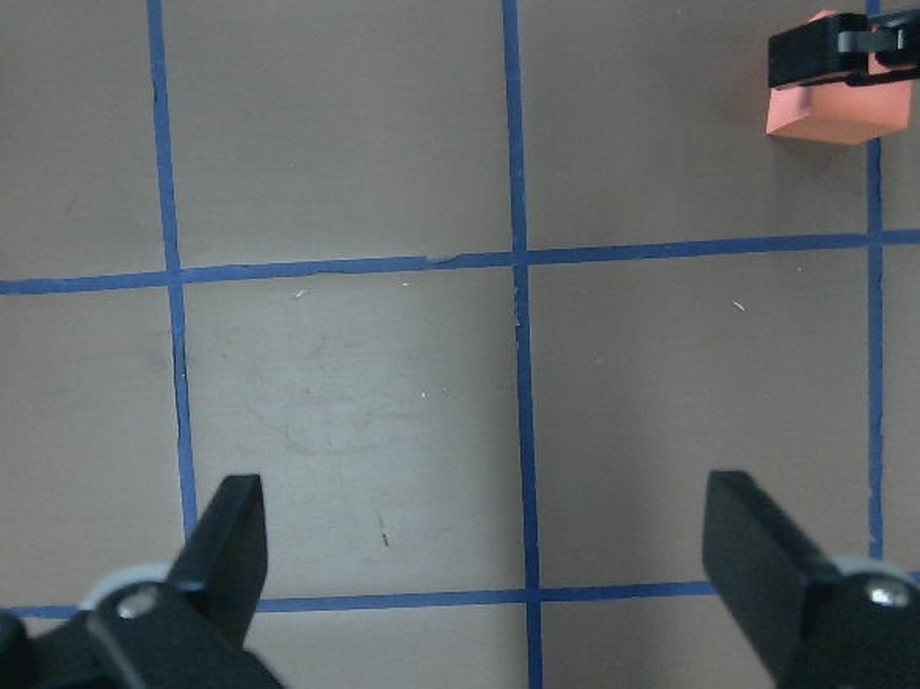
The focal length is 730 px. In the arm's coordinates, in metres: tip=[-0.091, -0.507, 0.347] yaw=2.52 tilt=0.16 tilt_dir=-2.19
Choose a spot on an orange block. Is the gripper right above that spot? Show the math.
Orange block: pixel (834, 113)
Spot straight below the gripper: (461, 345)
Error right in the picture ≈ 0.219 m
Error up in the picture ≈ 0.139 m
Picture right, in the arm's axes = (cos(yaw), sin(yaw)) = (cos(2.52), sin(2.52)) = (-0.813, 0.582)
Picture up, in the arm's axes = (-sin(yaw), cos(yaw)) = (-0.582, -0.813)
Move = error right · picture right + error up · picture up = 0.219 · (-0.813, 0.582) + 0.139 · (-0.582, -0.813) = (-0.259, 0.014) m
New position = tip + move = (-0.091, -0.507) + (-0.259, 0.014) = (-0.350, -0.493) m
Length of the move = √((-0.259)² + 0.014²) = 0.259 m
Lined up (within 0.02 m)? 0.259 ≥ 0.02, so no
